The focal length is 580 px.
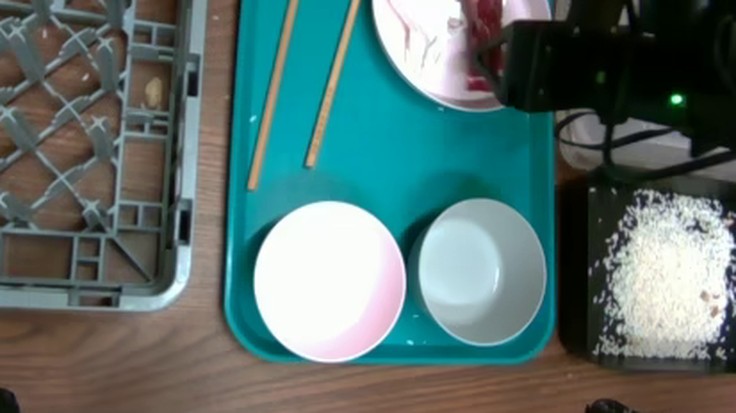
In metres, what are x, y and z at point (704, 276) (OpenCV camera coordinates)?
(0.347, 0.074, 0.639)

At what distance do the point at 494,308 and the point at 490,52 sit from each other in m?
0.22

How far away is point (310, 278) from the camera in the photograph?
17.91 inches

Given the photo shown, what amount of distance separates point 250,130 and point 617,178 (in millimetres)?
363

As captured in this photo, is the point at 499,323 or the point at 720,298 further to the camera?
the point at 720,298

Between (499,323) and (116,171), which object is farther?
(499,323)

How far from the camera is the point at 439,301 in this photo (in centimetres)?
51.3

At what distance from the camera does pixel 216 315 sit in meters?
0.45

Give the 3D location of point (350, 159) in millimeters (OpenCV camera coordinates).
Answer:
(-17, -41, 504)

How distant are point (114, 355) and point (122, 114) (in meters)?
0.18

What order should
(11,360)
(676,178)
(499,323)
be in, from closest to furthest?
(11,360) → (499,323) → (676,178)

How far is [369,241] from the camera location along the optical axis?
462mm

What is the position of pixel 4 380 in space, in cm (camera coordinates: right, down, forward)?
(-26.0, 12.5, 38.4)

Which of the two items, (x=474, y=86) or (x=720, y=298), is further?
(x=720, y=298)

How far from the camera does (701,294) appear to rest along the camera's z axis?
24.97 inches

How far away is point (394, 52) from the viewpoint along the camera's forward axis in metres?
0.51

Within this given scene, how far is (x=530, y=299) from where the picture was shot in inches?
20.20

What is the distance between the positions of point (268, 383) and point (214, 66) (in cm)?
26.3

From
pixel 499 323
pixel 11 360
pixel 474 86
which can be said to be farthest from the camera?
pixel 474 86

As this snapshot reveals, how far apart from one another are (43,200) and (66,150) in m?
0.04

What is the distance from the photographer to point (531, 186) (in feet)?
1.88

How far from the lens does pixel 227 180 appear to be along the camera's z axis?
0.46 m

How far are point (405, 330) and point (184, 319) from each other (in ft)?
0.61
